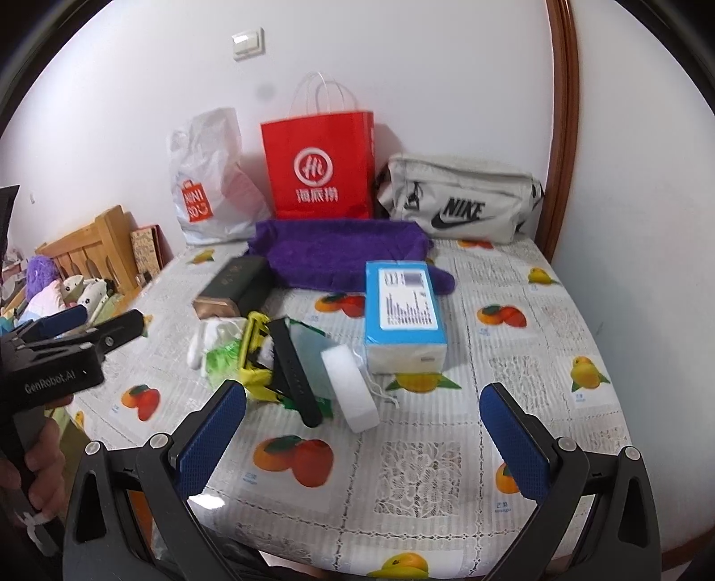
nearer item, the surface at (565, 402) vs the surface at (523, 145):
surface at (565, 402)
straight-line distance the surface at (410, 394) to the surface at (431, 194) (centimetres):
41.7
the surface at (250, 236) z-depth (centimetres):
61.2
